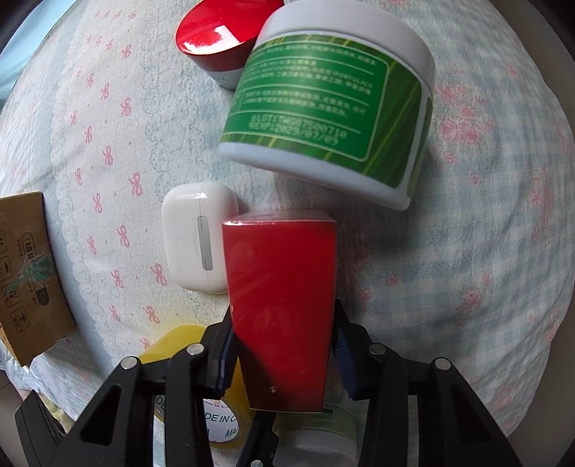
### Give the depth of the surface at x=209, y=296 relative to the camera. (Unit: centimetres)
12.8 centimetres

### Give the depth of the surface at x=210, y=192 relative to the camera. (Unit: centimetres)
10.0 centimetres

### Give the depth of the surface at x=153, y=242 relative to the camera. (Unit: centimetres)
12.7 centimetres

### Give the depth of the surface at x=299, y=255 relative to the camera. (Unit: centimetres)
7.8 centimetres

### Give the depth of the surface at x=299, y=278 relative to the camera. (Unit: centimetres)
8.0 centimetres

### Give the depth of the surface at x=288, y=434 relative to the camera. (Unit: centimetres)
10.8 centimetres

